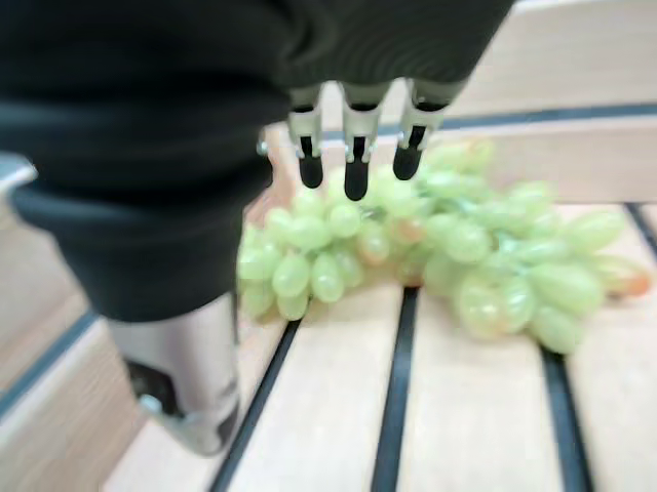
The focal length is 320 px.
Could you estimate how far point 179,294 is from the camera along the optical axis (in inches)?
2.25

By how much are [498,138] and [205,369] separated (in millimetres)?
252

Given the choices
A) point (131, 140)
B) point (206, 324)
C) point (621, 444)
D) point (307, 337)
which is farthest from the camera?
point (307, 337)

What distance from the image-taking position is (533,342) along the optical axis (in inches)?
6.63

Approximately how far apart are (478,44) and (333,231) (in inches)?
5.71

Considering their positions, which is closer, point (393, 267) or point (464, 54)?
point (464, 54)

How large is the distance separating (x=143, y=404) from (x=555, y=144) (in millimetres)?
281

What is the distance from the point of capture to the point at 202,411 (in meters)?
0.070

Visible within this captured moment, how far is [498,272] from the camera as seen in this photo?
17.0cm

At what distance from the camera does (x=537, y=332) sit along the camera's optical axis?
0.545 ft

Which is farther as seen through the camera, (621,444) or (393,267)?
(393,267)

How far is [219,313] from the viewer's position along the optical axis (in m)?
0.065

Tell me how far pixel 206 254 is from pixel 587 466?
16.9 centimetres

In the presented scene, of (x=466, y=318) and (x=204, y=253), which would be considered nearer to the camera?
(x=204, y=253)

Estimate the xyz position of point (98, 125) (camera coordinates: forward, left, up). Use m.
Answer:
(0.041, 0.027, 0.017)

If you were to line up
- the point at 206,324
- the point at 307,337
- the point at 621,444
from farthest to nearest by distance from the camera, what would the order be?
the point at 307,337 > the point at 621,444 > the point at 206,324

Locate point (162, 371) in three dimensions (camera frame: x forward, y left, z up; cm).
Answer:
(6.4, 3.0, -2.2)

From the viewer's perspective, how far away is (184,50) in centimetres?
4.1

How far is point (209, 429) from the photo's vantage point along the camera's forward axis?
0.241ft

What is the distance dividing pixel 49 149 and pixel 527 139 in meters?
0.272

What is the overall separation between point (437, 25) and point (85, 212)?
0.220 feet

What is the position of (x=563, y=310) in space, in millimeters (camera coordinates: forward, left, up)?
(162, -123, -25)

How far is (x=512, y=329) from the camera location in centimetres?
16.6
